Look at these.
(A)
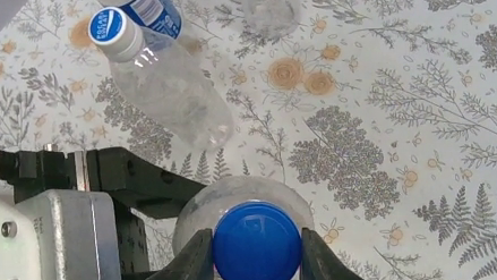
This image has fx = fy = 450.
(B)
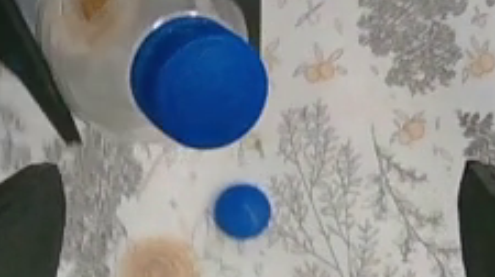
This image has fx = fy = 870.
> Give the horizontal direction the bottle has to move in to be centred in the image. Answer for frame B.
right
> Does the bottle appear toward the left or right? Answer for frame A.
left
